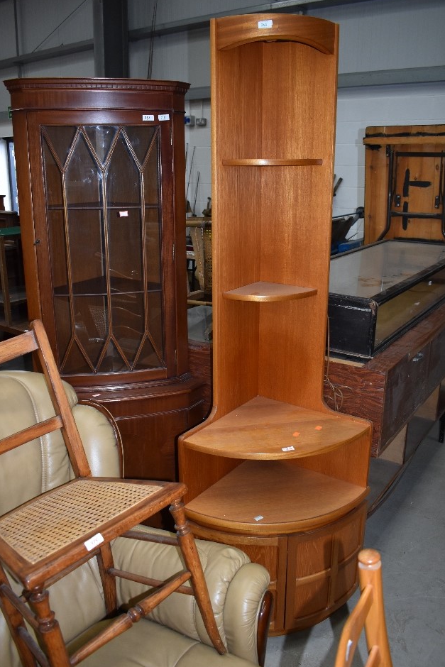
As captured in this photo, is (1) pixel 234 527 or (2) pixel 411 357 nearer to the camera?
(1) pixel 234 527

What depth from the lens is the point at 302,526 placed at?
1.96 m

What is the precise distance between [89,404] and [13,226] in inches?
130

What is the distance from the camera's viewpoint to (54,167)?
2163 millimetres

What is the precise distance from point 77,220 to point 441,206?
289 centimetres

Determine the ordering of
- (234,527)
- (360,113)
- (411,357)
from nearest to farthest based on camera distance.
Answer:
(234,527)
(411,357)
(360,113)

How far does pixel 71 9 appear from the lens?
749 cm

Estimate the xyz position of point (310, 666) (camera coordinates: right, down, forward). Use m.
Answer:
(0.28, 1.07, 1.96)

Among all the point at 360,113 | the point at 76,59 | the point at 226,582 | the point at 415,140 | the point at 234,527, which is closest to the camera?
the point at 226,582

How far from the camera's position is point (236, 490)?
2176mm

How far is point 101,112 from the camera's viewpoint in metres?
2.11

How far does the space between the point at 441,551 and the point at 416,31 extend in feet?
14.4

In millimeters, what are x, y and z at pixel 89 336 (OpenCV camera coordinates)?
(-513, 12, 2357)

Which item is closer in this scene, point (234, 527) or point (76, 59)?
point (234, 527)

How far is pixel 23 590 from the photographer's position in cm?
137

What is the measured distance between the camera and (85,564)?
1.61m

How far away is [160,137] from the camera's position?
2.21 m

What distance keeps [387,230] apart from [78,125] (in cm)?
292

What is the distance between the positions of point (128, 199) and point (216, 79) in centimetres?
61

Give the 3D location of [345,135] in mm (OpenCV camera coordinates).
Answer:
(1200, -1927, 5930)

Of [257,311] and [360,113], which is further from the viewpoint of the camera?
[360,113]

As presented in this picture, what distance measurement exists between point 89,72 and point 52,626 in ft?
25.3

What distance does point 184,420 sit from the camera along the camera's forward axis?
8.19ft
